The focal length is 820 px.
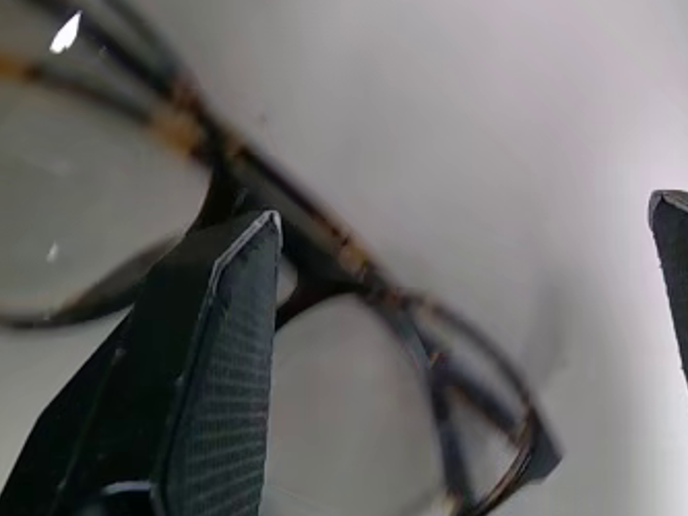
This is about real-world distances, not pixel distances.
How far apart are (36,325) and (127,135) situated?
0.03 m

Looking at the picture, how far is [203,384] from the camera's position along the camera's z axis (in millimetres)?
69

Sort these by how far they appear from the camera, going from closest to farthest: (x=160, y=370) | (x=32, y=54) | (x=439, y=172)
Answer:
(x=160, y=370) < (x=32, y=54) < (x=439, y=172)

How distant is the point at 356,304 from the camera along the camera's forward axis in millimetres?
139

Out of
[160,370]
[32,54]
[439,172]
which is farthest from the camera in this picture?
[439,172]

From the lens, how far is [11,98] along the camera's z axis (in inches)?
4.51

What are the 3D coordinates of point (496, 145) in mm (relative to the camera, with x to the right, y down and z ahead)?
(30, -22, 155)

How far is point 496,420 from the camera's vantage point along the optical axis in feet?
0.49

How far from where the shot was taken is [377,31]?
0.14m

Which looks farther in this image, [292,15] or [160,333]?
[292,15]

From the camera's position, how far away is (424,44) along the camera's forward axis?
0.489 ft

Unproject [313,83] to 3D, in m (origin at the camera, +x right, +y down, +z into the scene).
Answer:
(-0.005, -0.030, 0.137)

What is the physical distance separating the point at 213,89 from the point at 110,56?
0.02 m

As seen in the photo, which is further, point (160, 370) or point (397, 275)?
point (397, 275)

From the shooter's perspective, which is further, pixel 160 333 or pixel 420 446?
pixel 420 446

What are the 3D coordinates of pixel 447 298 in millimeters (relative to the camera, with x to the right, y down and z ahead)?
(19, 7, 148)

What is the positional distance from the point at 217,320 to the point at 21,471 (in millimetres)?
19

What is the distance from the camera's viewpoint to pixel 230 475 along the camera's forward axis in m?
0.07

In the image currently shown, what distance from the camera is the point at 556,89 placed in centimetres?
16.3

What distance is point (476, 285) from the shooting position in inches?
5.93

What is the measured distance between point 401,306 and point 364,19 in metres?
0.05

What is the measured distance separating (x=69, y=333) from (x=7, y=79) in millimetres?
36

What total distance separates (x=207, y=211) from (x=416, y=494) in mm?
59
